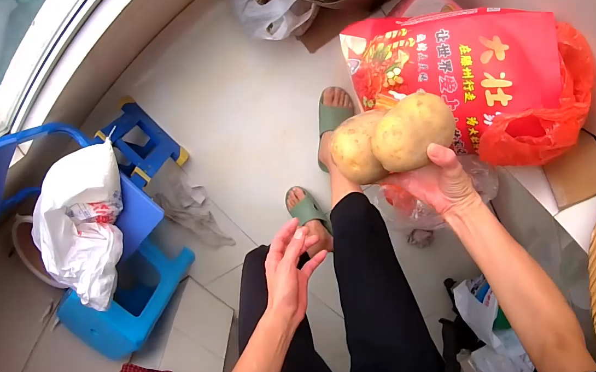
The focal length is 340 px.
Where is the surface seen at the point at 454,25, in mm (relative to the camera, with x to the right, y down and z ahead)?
(247, -257, 452)

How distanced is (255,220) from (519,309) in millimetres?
952

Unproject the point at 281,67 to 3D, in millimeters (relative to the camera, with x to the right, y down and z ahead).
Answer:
(-53, -340, 927)

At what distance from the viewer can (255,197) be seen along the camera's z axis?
1.126 meters

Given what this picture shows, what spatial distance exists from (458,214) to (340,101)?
0.606 meters

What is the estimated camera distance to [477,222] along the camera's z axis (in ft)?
1.193

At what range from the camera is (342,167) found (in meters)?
0.399

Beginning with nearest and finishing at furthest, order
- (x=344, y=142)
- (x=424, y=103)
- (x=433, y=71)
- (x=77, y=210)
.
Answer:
(x=424, y=103) < (x=344, y=142) < (x=433, y=71) < (x=77, y=210)

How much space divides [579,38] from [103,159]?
0.964m

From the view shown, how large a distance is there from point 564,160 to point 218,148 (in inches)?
37.48

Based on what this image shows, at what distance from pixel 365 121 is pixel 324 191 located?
666 mm

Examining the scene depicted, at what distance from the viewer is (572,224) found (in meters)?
0.427

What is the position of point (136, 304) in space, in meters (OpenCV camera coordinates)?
(-0.779, 0.572, 1.397)

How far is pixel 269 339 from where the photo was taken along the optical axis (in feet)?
1.283

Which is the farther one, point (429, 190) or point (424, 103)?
point (429, 190)

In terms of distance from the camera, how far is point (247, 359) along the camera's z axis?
0.380m

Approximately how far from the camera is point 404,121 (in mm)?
331

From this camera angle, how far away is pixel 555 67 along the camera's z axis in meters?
0.348

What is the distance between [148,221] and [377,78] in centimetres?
64.2

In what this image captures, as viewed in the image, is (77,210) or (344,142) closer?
(344,142)

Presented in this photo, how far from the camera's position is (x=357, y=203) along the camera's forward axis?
2.378 ft

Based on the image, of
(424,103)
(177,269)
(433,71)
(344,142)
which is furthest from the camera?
(177,269)

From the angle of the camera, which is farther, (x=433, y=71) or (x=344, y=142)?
(x=433, y=71)
